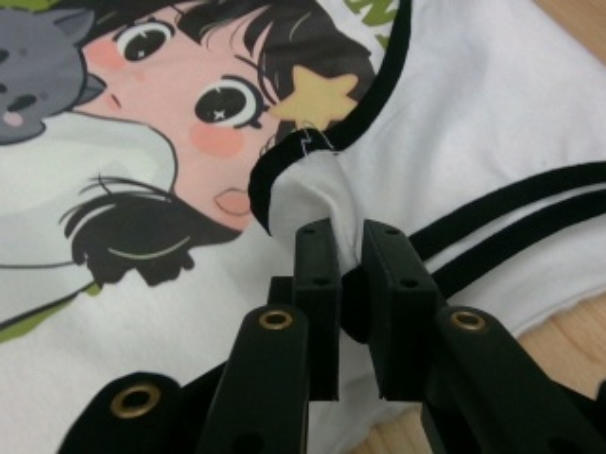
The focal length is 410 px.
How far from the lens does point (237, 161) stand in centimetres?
14.3

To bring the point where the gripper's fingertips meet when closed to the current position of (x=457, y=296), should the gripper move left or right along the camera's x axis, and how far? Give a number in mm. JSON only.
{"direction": "right", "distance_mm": 31}

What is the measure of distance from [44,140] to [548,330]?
17.7 cm

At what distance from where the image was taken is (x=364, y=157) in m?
0.139

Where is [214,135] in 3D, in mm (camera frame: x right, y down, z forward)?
(-31, -33, 147)

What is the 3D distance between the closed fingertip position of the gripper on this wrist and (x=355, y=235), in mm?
7

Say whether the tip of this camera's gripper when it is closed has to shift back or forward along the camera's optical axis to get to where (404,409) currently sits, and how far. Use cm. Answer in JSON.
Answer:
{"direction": "back", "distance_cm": 1.8}

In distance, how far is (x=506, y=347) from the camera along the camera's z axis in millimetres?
62

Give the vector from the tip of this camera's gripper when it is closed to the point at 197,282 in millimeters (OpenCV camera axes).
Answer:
(-41, 8, 10)

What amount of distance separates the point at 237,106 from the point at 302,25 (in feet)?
0.173

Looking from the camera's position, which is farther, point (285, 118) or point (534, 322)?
point (285, 118)

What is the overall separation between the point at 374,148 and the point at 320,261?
0.231 feet

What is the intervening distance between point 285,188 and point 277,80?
65 mm

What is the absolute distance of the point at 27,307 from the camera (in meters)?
0.116

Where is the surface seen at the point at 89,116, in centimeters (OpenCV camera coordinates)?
(-7.6, -4.0, 14.7)

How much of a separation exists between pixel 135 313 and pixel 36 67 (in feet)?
0.352

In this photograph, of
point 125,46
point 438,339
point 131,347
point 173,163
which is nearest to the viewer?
point 438,339

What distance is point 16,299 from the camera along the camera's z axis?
0.116 m

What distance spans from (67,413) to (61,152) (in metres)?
0.084

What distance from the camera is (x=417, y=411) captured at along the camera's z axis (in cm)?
9.6

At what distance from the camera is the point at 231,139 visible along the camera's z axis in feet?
0.482

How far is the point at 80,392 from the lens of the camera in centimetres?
10.7

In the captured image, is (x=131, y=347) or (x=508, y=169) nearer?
(x=131, y=347)

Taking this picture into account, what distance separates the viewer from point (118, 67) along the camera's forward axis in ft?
0.519

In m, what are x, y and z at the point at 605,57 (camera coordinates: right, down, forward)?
(0.139, -0.078, 0.186)

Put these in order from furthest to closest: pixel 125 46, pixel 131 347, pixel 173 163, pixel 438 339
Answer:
pixel 125 46, pixel 173 163, pixel 131 347, pixel 438 339
